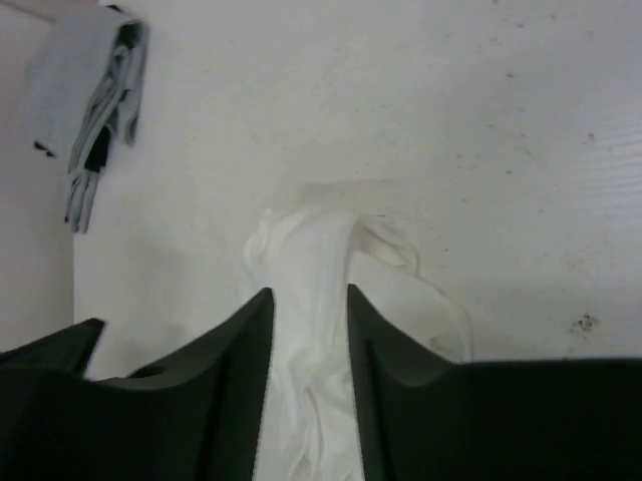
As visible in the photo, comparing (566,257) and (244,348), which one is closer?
(244,348)

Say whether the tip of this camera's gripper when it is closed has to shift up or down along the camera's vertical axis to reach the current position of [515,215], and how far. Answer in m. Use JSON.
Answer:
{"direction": "up", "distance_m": 0.033}

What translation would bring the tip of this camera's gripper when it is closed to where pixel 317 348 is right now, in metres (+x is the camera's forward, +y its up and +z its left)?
(0.123, -0.053, -0.001)

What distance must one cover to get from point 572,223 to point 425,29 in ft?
0.428

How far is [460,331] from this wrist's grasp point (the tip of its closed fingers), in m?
0.096

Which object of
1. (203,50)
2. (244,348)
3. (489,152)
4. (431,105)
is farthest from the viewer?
(203,50)

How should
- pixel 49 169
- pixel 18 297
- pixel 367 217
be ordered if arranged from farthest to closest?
pixel 49 169 > pixel 18 297 > pixel 367 217

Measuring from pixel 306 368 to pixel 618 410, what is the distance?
26.3 centimetres

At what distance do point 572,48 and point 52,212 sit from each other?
790 mm

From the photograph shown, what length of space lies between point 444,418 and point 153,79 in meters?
0.499

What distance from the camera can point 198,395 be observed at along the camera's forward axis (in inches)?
3.11

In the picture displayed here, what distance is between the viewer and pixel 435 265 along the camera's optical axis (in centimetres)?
21.3

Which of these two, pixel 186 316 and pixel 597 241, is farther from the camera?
pixel 186 316

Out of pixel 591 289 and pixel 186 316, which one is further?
pixel 186 316

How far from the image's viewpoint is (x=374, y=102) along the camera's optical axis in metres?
0.241

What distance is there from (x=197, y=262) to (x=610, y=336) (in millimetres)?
327

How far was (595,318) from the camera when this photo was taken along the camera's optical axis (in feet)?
0.538

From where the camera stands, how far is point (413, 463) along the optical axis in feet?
0.229

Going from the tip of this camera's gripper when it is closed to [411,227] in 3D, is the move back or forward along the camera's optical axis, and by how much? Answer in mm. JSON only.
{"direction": "forward", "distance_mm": 74}

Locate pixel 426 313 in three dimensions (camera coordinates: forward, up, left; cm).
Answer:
(21.4, -3.7, -5.6)

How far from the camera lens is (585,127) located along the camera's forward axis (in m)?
0.166

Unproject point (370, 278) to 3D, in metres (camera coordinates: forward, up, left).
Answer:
(0.241, -0.021, -0.029)

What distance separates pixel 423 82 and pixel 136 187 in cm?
38.7

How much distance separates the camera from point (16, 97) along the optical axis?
0.665m

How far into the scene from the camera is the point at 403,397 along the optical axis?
0.074 metres

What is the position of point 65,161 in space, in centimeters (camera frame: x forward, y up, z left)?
(52.4, 11.1, 34.5)

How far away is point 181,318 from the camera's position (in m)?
0.403
